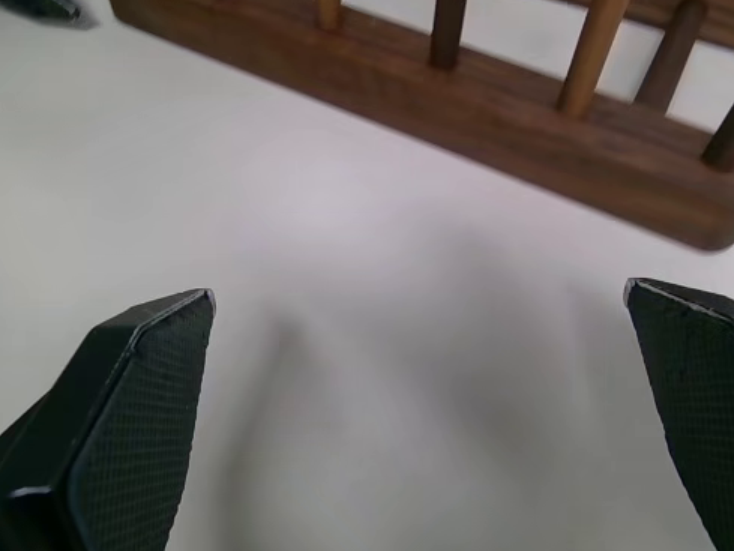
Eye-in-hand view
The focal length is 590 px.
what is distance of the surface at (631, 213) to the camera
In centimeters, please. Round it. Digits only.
16
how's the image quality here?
A bit soft and grainy
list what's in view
A brown wooden piece with upright pegs, two black gripper fingers, a white surface and a dark object cut off at the top left.
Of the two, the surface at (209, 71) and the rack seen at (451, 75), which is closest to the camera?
rack seen at (451, 75)
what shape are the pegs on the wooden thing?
They're straight, slim round rods.
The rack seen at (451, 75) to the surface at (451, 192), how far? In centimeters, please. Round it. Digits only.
3
